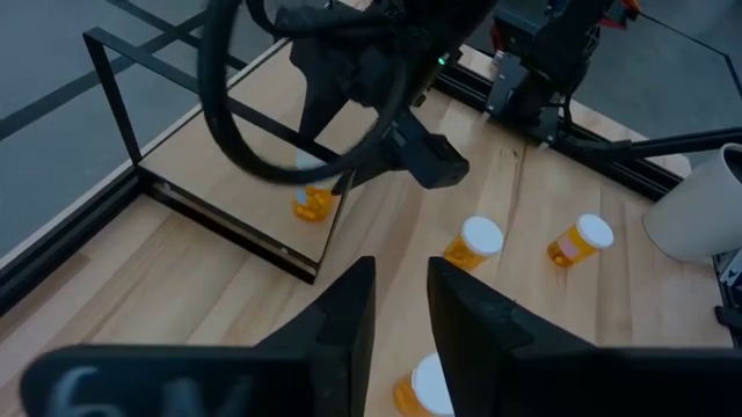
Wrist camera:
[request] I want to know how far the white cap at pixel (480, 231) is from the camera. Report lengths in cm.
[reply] approx. 39 centimeters
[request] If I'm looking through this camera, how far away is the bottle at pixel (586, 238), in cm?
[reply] approx. 44 centimeters
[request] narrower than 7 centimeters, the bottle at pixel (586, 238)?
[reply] yes
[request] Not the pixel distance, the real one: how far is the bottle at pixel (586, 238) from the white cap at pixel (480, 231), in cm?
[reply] approx. 15 centimeters
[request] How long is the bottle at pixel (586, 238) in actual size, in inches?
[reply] approx. 3 inches
